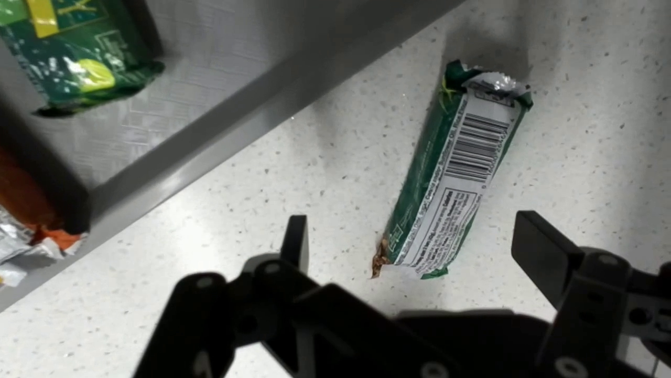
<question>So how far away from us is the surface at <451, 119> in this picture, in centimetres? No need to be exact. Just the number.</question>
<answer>18</answer>
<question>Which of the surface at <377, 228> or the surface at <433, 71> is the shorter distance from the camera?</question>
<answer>surface at <433, 71></answer>
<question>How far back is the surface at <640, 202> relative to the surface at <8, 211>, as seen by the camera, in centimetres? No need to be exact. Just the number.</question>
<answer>10</answer>
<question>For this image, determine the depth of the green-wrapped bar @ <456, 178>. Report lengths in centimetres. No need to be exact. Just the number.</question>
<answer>19</answer>
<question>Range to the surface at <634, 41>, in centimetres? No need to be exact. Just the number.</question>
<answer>20</answer>
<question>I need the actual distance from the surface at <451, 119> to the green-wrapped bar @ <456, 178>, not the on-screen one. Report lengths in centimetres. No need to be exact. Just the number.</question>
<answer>3</answer>
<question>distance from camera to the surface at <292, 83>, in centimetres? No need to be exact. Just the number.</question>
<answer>17</answer>
